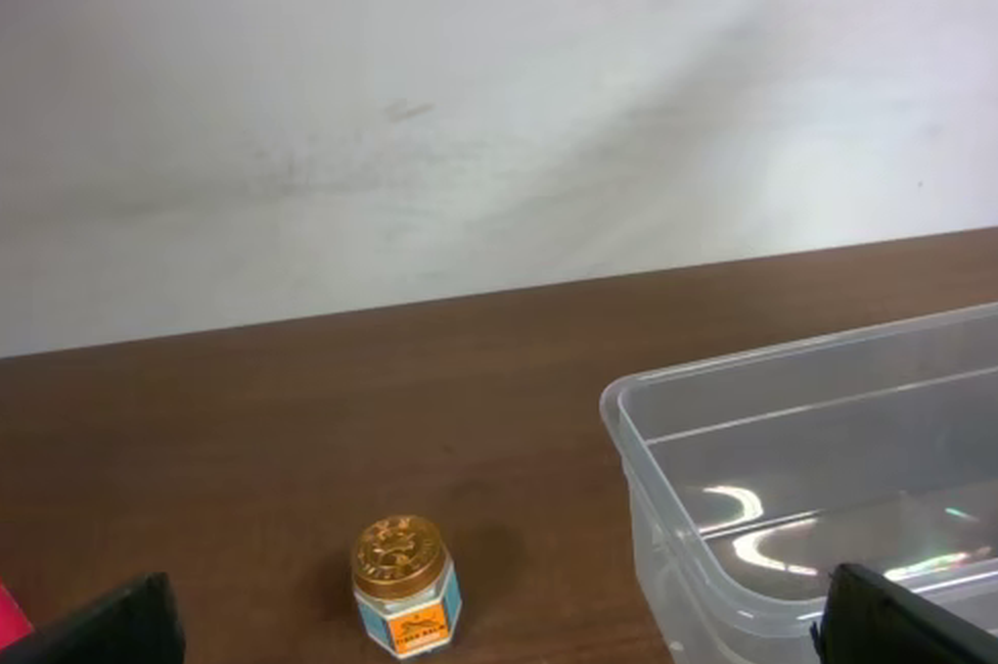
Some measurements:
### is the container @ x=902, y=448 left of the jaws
no

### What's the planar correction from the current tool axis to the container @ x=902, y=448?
You'd move 7.7 in right and 4.1 in down.

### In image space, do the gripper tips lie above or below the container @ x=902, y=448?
In the image, the gripper tips are below the container @ x=902, y=448.

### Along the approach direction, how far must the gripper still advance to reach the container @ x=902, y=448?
Roughly 8.0 in ahead of the tips.

